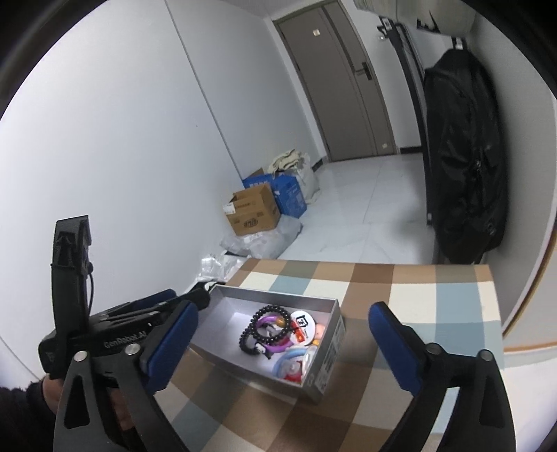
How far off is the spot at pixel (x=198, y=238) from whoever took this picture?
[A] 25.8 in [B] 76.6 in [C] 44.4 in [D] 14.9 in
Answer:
C
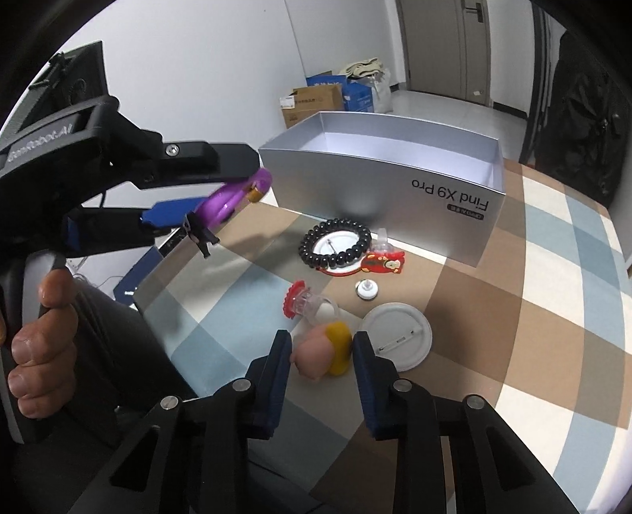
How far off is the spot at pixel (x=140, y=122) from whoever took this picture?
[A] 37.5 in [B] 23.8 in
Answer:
B
